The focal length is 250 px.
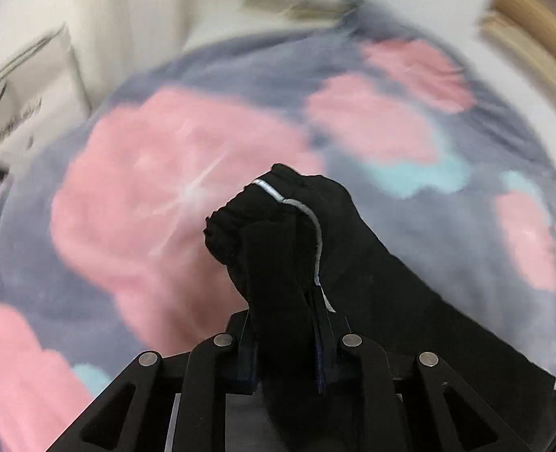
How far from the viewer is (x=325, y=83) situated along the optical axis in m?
0.33

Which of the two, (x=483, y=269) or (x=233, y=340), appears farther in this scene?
(x=483, y=269)

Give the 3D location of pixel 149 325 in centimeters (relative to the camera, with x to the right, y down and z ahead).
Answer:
(-9.4, 7.2, 15.6)

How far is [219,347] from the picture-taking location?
2.82 inches

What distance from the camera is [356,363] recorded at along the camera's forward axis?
0.216ft

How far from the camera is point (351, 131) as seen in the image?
11.10 inches

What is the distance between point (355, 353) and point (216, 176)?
0.20 meters

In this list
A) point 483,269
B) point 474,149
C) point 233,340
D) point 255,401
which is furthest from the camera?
point 474,149

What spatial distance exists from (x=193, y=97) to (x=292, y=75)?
152 millimetres

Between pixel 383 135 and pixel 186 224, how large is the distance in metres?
0.26

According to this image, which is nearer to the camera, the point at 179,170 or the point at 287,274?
the point at 287,274

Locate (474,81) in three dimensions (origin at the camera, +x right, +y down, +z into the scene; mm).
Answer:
(434, -325, 361)

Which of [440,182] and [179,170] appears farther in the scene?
[440,182]

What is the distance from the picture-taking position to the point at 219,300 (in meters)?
0.17

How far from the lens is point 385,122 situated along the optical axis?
0.31 metres

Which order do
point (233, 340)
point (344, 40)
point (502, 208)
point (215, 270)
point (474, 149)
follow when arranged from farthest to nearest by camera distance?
point (344, 40) > point (474, 149) > point (502, 208) > point (215, 270) > point (233, 340)

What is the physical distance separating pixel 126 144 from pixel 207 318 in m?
0.20

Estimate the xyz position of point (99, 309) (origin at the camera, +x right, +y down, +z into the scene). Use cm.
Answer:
(-14.1, 6.5, 15.2)

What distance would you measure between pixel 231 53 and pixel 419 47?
42.3 cm

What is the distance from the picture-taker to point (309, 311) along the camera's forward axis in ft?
0.29

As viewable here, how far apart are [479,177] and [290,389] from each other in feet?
1.28

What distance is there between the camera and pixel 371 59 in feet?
1.33

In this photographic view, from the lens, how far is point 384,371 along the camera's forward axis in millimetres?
58
